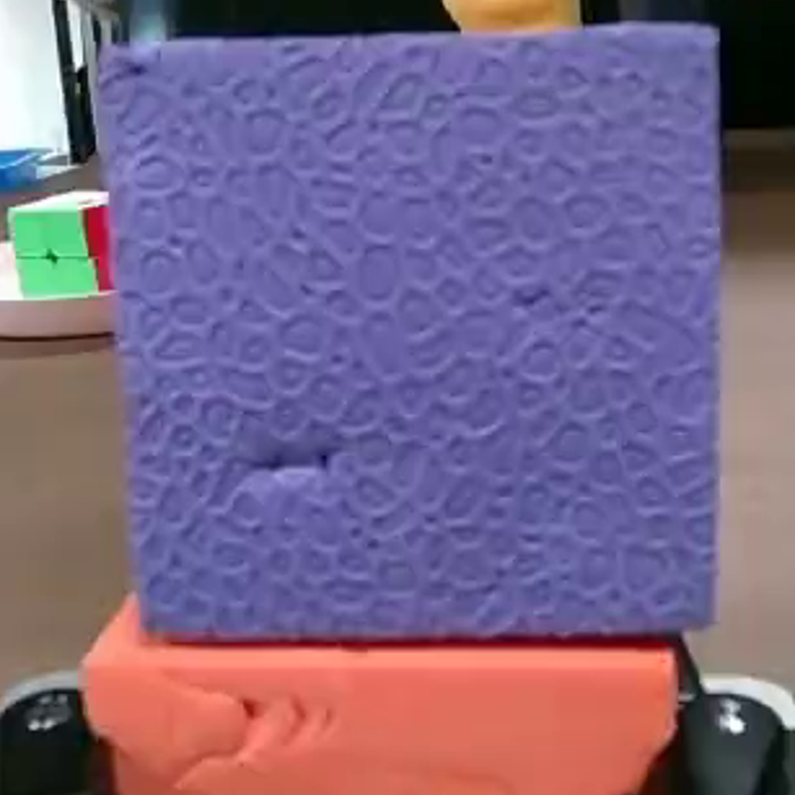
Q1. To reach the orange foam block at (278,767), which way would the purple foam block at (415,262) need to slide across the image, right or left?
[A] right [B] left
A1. B

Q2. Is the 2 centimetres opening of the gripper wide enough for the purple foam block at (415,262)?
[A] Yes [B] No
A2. B

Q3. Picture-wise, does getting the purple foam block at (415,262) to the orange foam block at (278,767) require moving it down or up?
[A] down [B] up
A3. A

